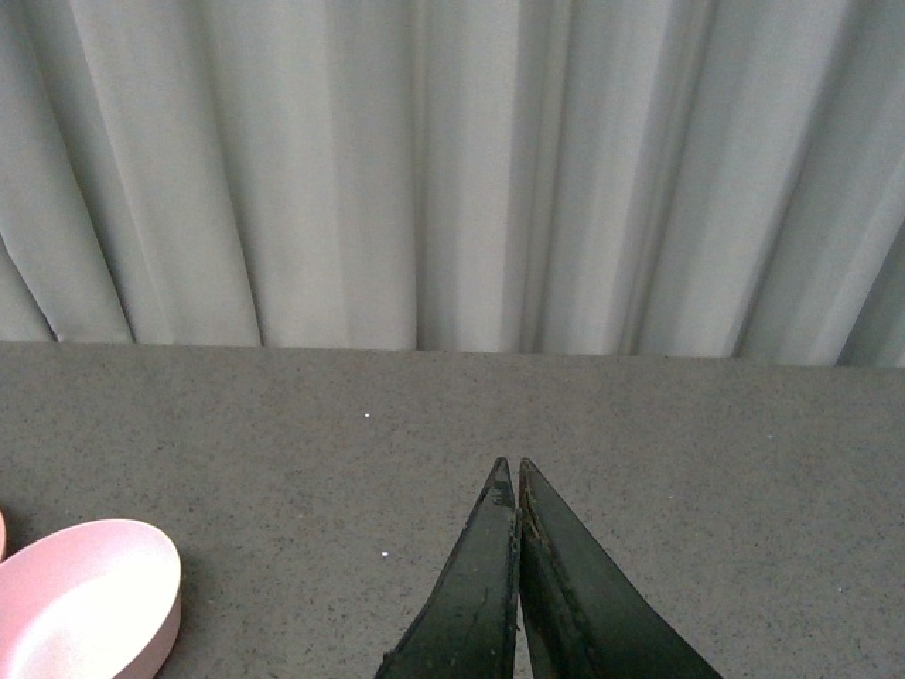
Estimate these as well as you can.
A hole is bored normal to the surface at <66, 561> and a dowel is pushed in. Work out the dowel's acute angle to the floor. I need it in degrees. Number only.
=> 24
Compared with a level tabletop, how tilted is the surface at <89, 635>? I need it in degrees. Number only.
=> 6
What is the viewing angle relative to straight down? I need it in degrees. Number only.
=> 58
